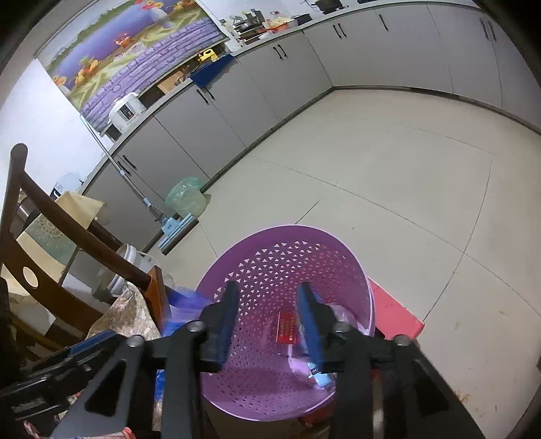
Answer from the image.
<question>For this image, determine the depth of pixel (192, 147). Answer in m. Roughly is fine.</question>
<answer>About 1.30 metres.</answer>
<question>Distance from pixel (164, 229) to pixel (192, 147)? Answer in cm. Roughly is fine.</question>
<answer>Estimated: 60 centimetres.</answer>
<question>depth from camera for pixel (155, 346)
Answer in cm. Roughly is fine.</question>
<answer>Estimated at 7 centimetres.</answer>
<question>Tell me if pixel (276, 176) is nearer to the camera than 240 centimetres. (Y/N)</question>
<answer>Y</answer>
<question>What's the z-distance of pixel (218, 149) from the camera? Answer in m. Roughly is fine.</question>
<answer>Around 1.41 metres.</answer>
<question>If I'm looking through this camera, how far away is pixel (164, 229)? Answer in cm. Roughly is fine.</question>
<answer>Around 122 centimetres.</answer>
